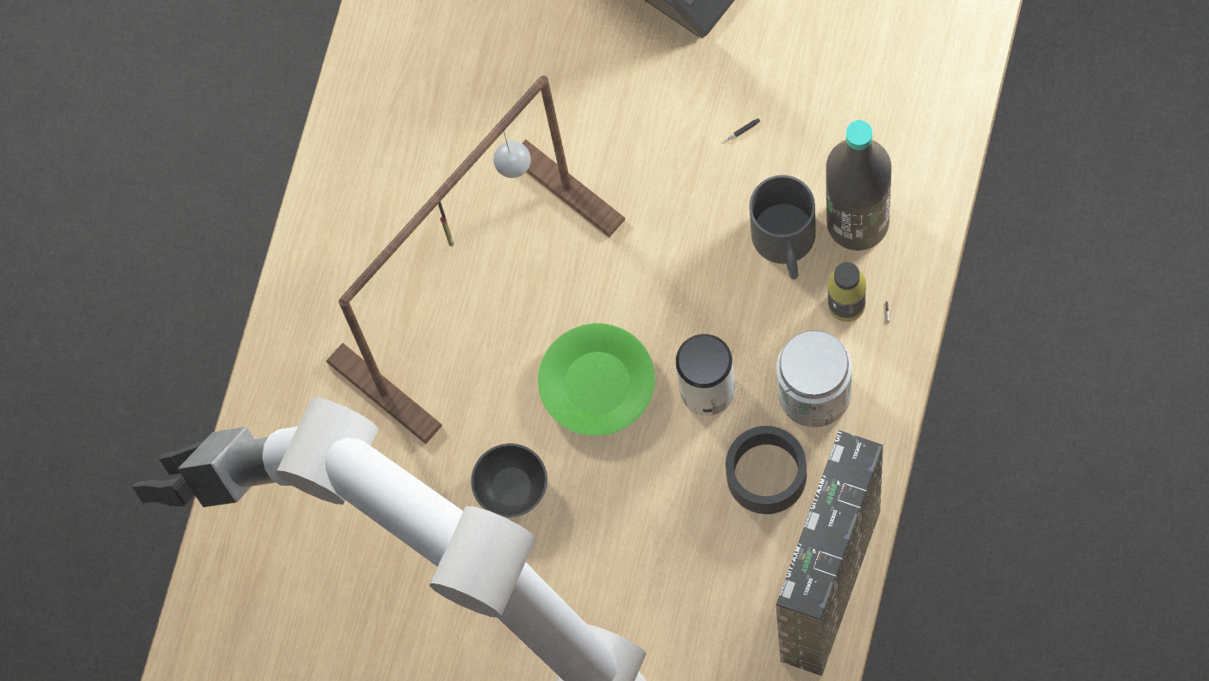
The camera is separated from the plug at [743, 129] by four hundred twenty-three centimetres.
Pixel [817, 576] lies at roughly three hundred seventy-seven centimetres from the camera.
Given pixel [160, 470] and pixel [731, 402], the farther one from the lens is pixel [160, 470].
